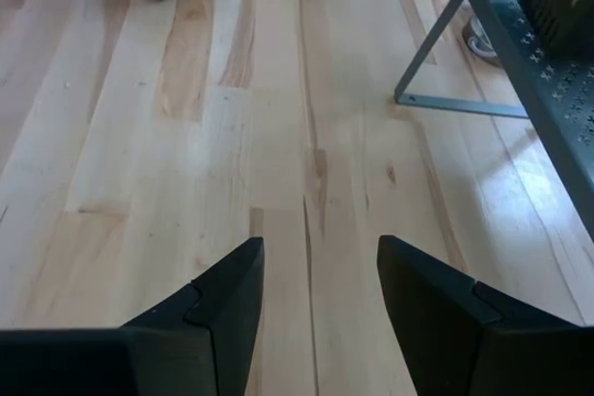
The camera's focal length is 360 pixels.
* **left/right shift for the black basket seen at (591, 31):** right by 16.4 centimeters
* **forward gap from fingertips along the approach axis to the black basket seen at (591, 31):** 13.6 centimeters
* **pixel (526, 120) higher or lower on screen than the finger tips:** higher
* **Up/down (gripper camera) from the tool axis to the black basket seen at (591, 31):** up
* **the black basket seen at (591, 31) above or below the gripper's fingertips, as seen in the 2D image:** above
